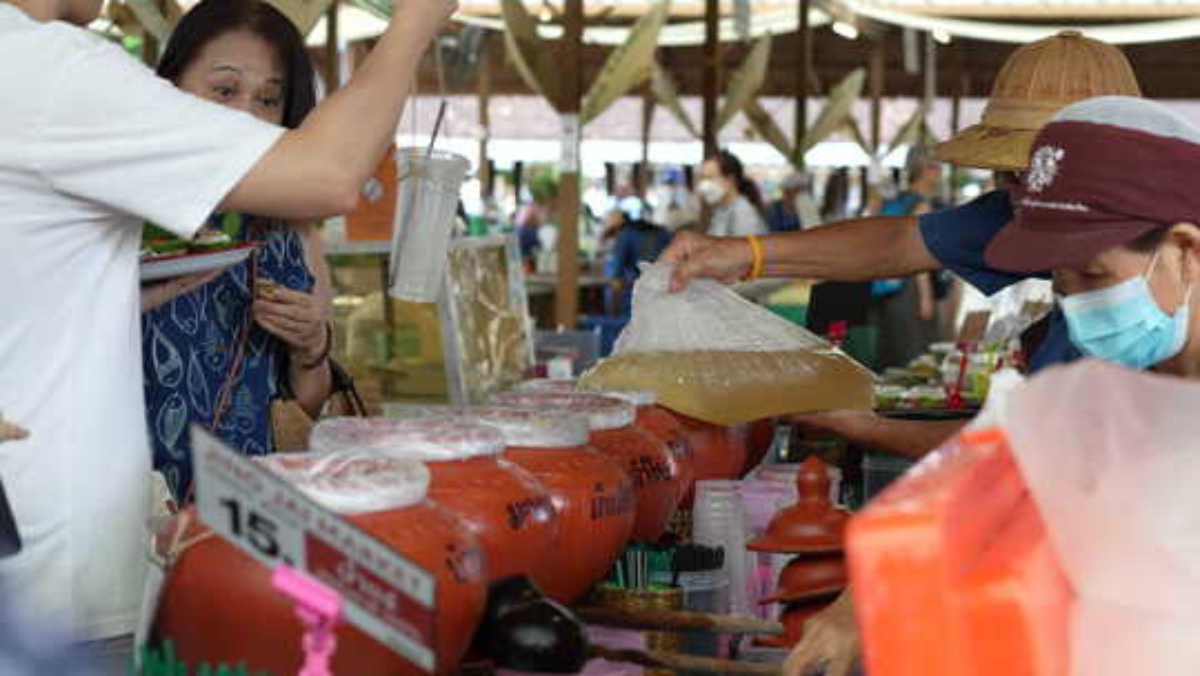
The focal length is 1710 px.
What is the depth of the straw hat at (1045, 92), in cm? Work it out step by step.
Edge pixels: (940, 159), (1117, 46)
Physical span ≈ 37.7 cm
Span in the image = √((1117 - 940)² + (159 - 46)²) = 210 px
Depth = focal length × physical span / span in the image = 1710 × 37.7 / 210 = 307.0 cm
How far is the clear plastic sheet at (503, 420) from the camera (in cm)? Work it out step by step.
Edge pixels: (386, 411), (588, 420)
Physical span ≈ 22.3 cm
Span in the image = √((588 - 386)² + (420 - 411)²) = 202 px
Depth = focal length × physical span / span in the image = 1710 × 22.3 / 202 = 188.8 cm
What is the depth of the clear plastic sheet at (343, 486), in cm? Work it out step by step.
Edge pixels: (266, 466), (426, 468)
Physical span ≈ 13.8 cm
Span in the image = √((426 - 266)² + (468 - 466)²) = 160 px
Depth = focal length × physical span / span in the image = 1710 × 13.8 / 160 = 147.5 cm
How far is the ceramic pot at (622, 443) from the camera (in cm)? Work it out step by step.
Edge pixels: (523, 383), (670, 527)
Physical span ≈ 26.4 cm
Span in the image = √((670 - 523)² + (527 - 383)²) = 206 px
Depth = focal length × physical span / span in the image = 1710 × 26.4 / 206 = 219.1 cm
